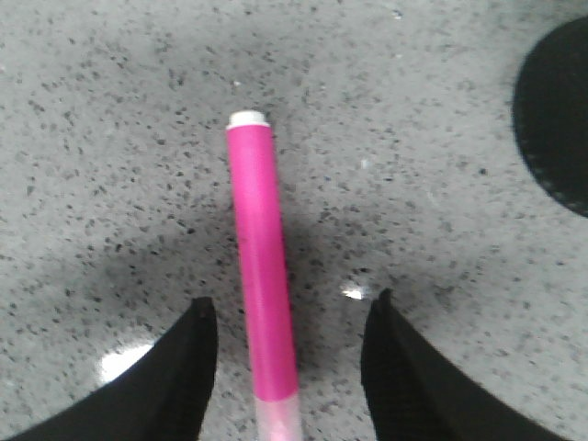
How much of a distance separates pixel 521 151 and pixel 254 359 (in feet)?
0.417

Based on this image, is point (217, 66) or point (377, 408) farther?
point (217, 66)

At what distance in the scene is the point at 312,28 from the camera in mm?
171

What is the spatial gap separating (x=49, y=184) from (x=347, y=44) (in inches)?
4.69

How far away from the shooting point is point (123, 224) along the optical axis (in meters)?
0.162

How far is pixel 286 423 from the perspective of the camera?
15.3 centimetres

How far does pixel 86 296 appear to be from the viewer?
0.523ft

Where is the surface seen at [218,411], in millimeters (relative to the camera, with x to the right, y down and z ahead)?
(-27, 75, 164)

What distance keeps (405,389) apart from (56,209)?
5.17 inches

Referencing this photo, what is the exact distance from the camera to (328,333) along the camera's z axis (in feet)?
0.552

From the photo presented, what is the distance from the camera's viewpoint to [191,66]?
166mm

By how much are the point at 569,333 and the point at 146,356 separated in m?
0.164

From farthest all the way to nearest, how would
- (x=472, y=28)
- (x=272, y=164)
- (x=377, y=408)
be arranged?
(x=472, y=28) → (x=272, y=164) → (x=377, y=408)

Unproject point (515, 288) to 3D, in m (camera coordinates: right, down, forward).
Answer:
(0.085, 0.033, 0.175)

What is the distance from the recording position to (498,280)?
6.88 inches

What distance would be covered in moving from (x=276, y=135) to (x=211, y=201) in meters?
0.034

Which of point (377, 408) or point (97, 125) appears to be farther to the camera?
point (97, 125)

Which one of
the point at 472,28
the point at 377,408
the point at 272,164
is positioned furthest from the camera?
the point at 472,28

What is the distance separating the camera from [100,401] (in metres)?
0.068

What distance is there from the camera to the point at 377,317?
0.341 feet

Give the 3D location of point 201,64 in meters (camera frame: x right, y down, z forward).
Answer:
(-0.034, -0.050, 0.166)

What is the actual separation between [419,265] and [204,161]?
89 millimetres
